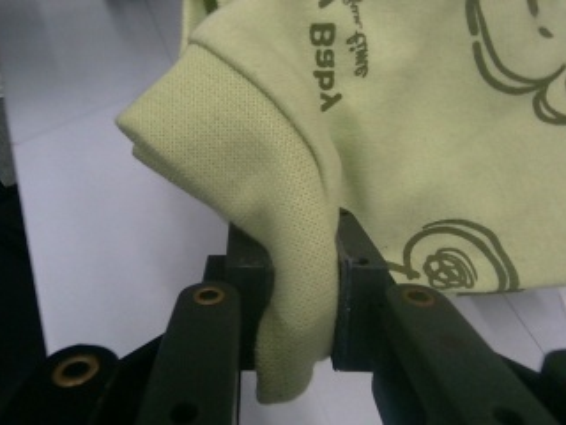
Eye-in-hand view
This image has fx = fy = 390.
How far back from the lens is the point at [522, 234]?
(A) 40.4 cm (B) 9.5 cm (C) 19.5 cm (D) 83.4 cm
B

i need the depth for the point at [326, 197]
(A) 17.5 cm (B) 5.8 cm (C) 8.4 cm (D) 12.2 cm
C

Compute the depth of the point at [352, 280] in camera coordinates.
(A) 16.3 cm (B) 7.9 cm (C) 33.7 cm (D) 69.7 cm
B

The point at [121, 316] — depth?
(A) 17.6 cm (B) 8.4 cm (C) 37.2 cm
A

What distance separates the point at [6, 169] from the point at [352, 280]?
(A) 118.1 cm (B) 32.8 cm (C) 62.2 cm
A

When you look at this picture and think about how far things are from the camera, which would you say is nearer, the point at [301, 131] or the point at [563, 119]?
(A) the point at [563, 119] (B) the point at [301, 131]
B

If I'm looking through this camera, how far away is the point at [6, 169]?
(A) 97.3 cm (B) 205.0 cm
A

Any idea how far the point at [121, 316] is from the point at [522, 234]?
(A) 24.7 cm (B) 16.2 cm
B

